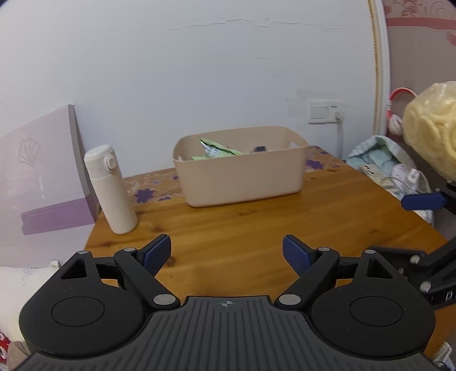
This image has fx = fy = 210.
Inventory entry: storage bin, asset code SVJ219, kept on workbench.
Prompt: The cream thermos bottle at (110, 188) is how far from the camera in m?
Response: approx. 0.374 m

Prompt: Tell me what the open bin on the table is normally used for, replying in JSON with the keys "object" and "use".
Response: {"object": "open bin", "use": "holding and sorting small items"}

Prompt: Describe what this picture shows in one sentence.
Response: A black two-fingered gripper reaches over a wooden table that holds a beige bin and a cream cylindrical container, with a pale wall or panel behind.

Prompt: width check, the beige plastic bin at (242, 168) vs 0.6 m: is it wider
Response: no

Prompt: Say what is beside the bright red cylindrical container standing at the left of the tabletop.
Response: The cylindrical container there is cream, not red, and the open bin stands to its right.

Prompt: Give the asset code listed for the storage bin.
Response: SVJ219

